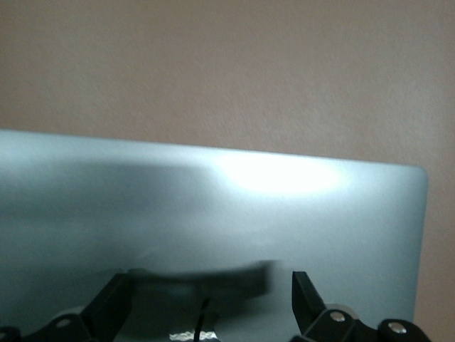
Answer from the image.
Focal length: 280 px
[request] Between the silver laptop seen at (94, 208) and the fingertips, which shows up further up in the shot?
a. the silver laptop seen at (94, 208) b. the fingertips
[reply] a
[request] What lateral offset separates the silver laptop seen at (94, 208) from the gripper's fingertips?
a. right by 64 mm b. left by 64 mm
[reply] b
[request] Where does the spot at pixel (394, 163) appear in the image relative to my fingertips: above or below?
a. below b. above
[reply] b
